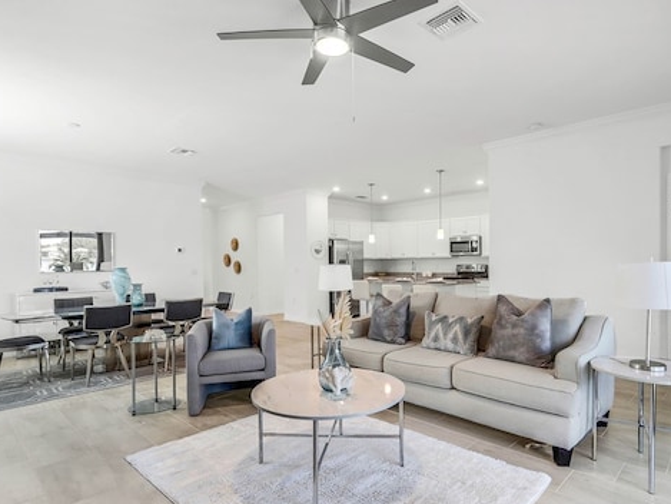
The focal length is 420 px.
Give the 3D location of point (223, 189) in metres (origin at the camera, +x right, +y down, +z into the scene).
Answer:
(-2.16, -1.21, 8.45)

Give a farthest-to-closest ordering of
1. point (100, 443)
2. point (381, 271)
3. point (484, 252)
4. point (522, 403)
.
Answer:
point (381, 271), point (484, 252), point (100, 443), point (522, 403)

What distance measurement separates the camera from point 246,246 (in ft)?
32.8

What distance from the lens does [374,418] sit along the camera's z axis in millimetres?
3172

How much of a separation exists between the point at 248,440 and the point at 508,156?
4349mm

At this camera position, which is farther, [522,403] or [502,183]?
[502,183]

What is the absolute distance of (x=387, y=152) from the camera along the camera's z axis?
223 inches

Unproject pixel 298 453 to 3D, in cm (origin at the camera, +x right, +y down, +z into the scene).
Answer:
(-23, 130, 264)

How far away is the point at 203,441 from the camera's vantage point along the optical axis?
2.88 meters

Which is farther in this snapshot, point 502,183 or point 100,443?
point 502,183

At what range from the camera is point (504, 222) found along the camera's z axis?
511cm

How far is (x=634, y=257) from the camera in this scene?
4.09 m

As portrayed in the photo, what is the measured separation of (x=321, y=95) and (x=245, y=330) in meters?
2.25

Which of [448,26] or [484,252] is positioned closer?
[448,26]

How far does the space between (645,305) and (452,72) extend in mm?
2203

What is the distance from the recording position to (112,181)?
675 cm

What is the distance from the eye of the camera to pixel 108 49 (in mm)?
3101

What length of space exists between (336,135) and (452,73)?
1900mm

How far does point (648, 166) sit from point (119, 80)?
16.3 ft

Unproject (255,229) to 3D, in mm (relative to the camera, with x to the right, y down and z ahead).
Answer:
(-1806, -491, 9783)

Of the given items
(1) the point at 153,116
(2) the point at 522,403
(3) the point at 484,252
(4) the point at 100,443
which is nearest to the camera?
(2) the point at 522,403

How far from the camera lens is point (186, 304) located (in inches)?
198

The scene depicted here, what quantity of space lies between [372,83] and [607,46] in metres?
1.75
